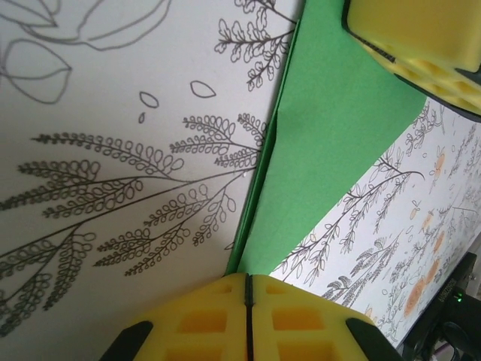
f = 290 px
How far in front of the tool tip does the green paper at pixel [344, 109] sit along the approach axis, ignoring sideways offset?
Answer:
About 36 millimetres along the axis.
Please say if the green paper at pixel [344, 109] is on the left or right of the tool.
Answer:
My answer: right.
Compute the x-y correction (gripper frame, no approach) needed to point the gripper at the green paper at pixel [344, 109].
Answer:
It's 34 millimetres right and 49 millimetres up.
